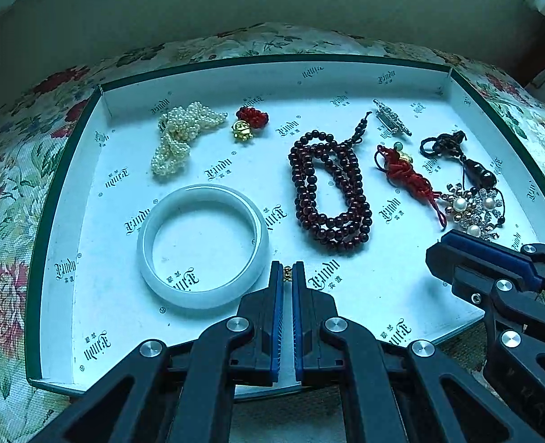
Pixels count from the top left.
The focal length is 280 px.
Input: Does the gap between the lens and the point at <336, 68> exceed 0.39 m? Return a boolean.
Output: False
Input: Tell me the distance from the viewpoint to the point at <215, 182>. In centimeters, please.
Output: 16.5 cm.
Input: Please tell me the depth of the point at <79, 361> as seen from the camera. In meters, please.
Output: 0.105 m.
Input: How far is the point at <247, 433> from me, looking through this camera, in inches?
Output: 3.8 in.
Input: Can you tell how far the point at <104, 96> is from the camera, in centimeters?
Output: 17.9 cm.
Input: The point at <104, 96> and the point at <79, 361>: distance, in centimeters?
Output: 19.3 cm.
